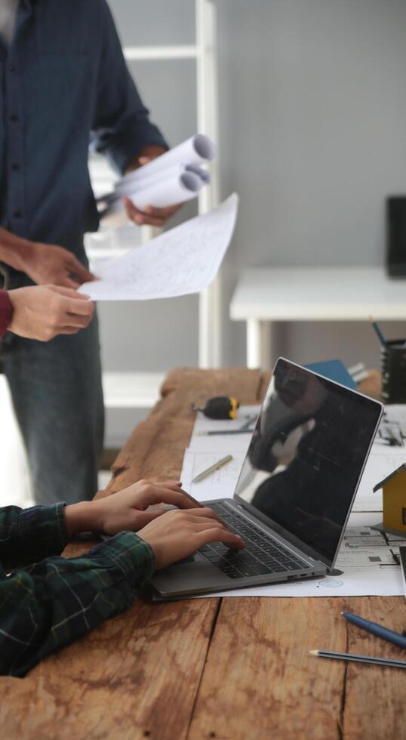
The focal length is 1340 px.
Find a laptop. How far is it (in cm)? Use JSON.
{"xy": [287, 487], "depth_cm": 208.2}
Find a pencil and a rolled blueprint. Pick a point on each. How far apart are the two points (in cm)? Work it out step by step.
Pencil: at (225, 432), depth ≈ 256.9 cm
Rolled blueprint: at (156, 195), depth ≈ 279.3 cm
Gap in the image plane ≈ 50.4 cm
Depth gap = 279.3 − 256.9 = 22.4 cm
Distance = √(gap in the image plane² + depth gap²) = √(50.4² + 22.4²) = 55.2 cm
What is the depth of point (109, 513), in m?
2.052
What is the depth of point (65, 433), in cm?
295.8
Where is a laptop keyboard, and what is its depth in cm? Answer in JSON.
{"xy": [253, 552], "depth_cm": 200.0}
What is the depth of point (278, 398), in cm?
217.0
